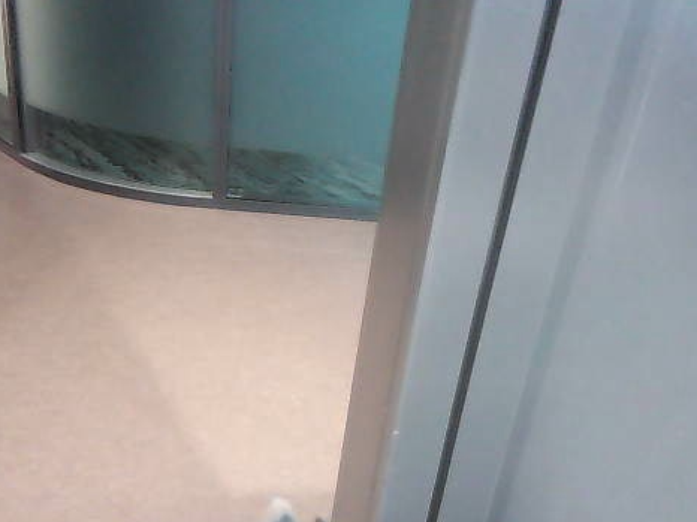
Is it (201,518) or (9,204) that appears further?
(9,204)

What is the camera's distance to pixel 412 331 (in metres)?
0.255

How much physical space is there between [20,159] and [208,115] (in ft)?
2.646

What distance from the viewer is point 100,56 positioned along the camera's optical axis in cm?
241.0

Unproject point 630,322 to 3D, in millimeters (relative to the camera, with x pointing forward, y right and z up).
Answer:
(275, 115, -25)

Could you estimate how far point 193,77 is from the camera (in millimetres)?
2419

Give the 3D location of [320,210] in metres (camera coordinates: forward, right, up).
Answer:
(2.602, -0.106, 0.195)

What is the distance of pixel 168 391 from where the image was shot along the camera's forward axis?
58.71 inches

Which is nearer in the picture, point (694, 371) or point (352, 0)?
point (694, 371)

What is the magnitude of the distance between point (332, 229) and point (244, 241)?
1.150 ft

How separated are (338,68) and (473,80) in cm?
229.9

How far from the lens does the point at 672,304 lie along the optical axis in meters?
0.275

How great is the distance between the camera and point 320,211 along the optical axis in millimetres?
2599

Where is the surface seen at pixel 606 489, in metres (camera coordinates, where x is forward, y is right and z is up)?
(0.314, 0.121, -0.107)

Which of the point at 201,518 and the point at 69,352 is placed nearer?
the point at 201,518

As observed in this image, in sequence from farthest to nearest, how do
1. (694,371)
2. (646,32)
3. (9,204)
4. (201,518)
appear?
1. (9,204)
2. (201,518)
3. (694,371)
4. (646,32)

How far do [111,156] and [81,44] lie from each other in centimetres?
39.8

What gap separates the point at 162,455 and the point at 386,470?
1130 mm

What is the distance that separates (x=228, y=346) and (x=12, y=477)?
0.578 m

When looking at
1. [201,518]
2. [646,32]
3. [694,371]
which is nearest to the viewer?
[646,32]

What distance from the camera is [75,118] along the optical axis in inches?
99.85

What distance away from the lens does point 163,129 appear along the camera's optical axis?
250.2 cm

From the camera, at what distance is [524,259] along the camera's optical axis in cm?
24.7
